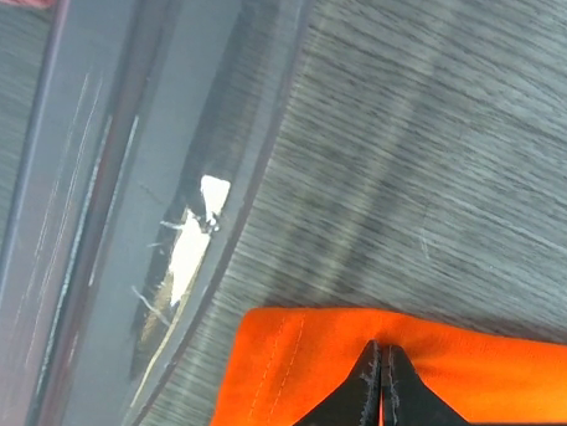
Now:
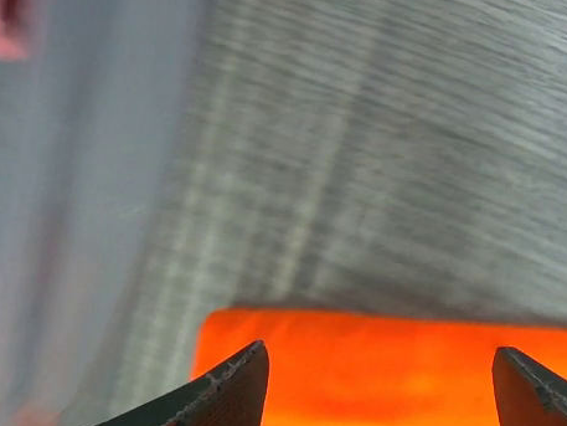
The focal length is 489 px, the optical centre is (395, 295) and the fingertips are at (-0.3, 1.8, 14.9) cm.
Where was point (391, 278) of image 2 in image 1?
[448, 287]
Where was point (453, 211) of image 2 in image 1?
[526, 217]
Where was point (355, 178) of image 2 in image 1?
[417, 171]
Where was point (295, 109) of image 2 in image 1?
[354, 87]
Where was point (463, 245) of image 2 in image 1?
[534, 255]
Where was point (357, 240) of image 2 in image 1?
[415, 242]
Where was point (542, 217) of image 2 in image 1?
out of view
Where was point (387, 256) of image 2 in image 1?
[447, 262]
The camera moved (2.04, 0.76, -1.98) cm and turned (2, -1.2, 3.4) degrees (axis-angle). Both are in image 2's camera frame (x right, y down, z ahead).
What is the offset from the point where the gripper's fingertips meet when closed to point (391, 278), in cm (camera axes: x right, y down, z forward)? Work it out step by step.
Match in image 1: (448, 287)
Lens distortion: small
Without the rotation = (448, 287) rotated by (-2, 1.2, -3.4) degrees = (458, 301)
Shift in x = 458 - 391 = 67 px
Pixels from centre = 458 - 395 = 63 px
Depth = (focal length × move right - pixels from centre × move ahead) / shift = (489 × 2.04 - 63 × (-1.98)) / 67 = (997.56 - (-124.74)) / 67 = 1122.3 / 67 = 16.8 cm
Right of the camera = (x - centre x) × depth / focal length = (391 - 395) × 16.8 / 489 = -0.1 cm
Down from the camera = (y - centre y) × depth / focal length = (278 - 295) × 16.8 / 489 = -0.6 cm
Offset = (right, down, depth) - fingertips = (-0.1, -0.6, 16.8) - (-0.3, 1.8, 14.9) = (0.2, -2.4, 1.9) cm
Between the fingers? no
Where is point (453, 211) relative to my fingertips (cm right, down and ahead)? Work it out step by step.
Match in image 1: (526, 217)
Lens distortion: small
Without the rotation = (526, 217) rotated by (-2, 1.2, -3.4) degrees = (532, 226)
Shift in x = 532 - 453 = 79 px
Pixels from centre = 532 - 395 = 137 px
Depth = (focal length × move right - pixels from centre × move ahead) / shift = (489 × 2.04 - 137 × (-1.98)) / 79 = (997.56 - (-271.26)) / 79 = 1268.82 / 79 = 16.1 cm
Right of the camera = (x - centre x) × depth / focal length = (453 - 395) × 16.1 / 489 = 1.9 cm
Down from the camera = (y - centre y) × depth / focal length = (211 - 295) × 16.1 / 489 = -2.8 cm
Offset = (right, down, depth) - fingertips = (1.9, -2.8, 16.1) - (-0.3, 1.8, 14.9) = (2.2, -4.6, 1.2) cm
Between the fingers? no
